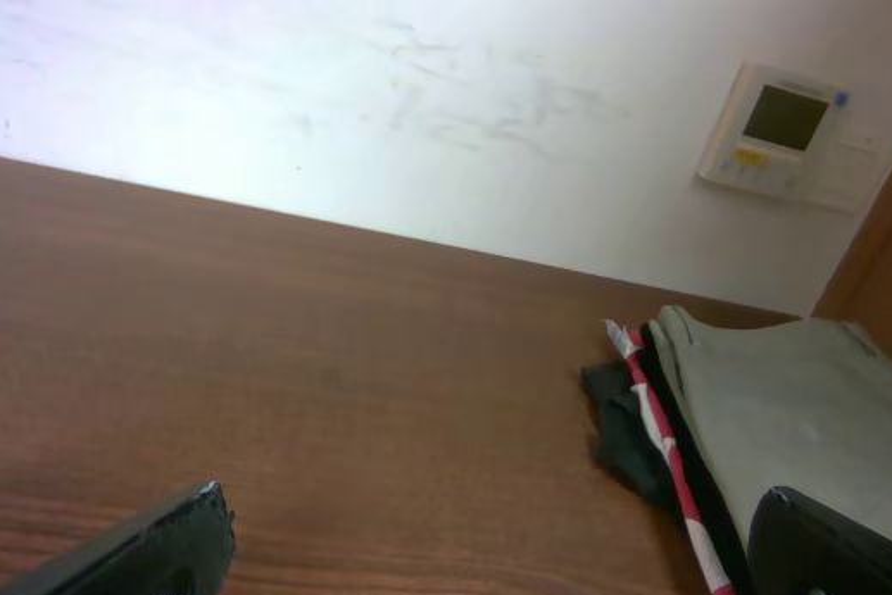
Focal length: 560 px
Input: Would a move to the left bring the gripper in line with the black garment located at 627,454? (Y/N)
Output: N.
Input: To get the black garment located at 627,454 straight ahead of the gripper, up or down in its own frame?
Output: Down.
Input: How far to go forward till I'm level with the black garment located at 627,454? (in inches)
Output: 9.1 inches.
